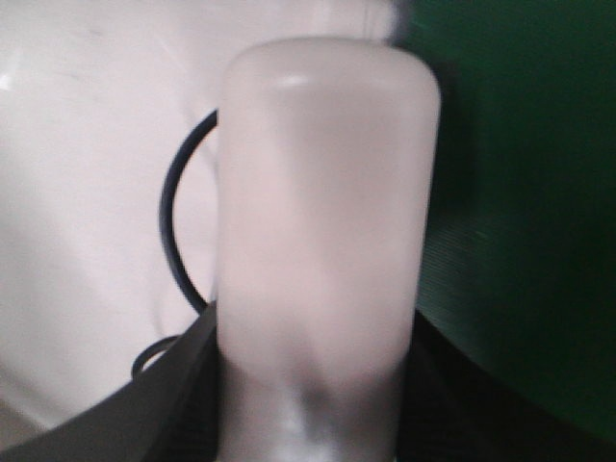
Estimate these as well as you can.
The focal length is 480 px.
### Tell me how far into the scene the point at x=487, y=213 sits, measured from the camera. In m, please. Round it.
About 0.14 m from the camera.

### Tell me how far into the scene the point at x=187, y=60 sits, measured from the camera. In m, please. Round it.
About 0.14 m from the camera.

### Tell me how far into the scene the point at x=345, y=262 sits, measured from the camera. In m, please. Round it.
About 0.09 m from the camera.

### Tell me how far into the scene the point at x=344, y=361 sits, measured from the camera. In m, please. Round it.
About 0.09 m from the camera.

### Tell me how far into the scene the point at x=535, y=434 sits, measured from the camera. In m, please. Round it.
About 0.06 m from the camera.

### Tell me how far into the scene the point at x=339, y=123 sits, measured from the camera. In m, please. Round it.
About 0.08 m from the camera.

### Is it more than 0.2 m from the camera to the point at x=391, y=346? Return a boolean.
False

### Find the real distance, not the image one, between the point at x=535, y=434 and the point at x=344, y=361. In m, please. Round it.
Roughly 0.04 m in a straight line.

